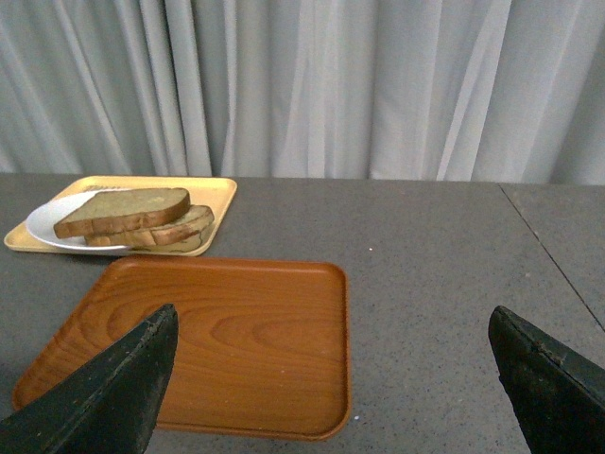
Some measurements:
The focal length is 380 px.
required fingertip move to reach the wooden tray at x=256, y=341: left by 57 mm; down by 226 mm; forward by 206 mm
